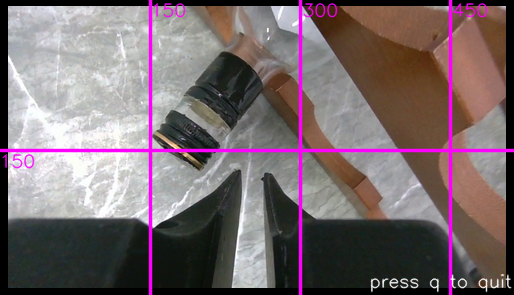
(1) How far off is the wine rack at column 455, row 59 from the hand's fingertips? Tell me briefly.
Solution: approx 10.9 cm
